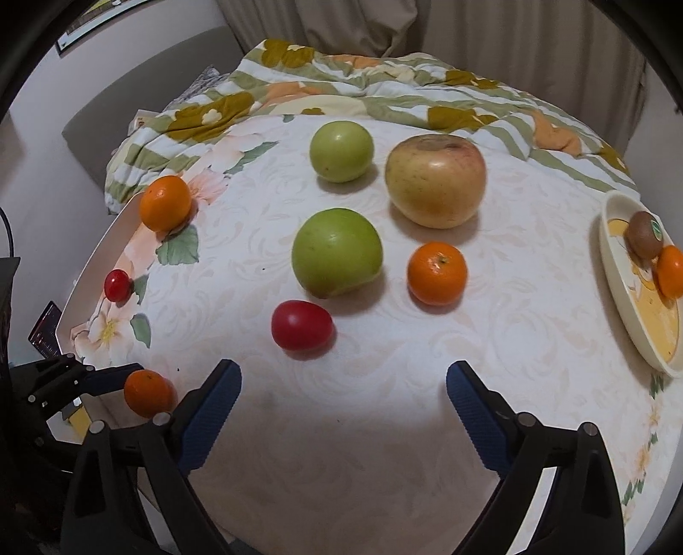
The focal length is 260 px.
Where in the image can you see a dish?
(619, 299)

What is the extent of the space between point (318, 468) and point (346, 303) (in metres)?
0.101

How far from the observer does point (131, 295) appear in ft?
0.650

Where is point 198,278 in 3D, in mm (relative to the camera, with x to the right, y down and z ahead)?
(-117, -10, 191)

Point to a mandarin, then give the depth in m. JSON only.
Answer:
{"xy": [436, 273], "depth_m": 0.135}

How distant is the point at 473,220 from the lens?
0.181 metres

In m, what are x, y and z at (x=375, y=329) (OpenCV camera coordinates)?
(0.020, 0.023, 0.154)

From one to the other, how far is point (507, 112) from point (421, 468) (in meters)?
0.904

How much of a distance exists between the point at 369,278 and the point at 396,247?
0.166 ft

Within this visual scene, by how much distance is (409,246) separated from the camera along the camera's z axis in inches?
6.97

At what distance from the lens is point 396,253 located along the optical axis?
176 millimetres

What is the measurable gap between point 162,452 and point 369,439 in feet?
0.350

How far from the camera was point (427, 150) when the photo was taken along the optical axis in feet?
0.453

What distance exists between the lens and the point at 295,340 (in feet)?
0.454

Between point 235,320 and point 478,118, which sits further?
point 478,118

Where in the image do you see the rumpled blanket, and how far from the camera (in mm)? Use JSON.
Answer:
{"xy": [384, 86], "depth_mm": 630}

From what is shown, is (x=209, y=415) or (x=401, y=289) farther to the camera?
(x=401, y=289)

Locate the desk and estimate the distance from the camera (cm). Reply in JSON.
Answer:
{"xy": [384, 427], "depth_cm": 12.8}

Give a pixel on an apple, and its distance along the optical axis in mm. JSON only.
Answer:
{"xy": [336, 253], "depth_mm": 129}

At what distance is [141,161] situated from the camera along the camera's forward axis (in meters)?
0.615

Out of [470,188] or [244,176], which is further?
[244,176]

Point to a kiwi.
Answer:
[643,235]

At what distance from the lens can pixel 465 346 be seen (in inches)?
5.55
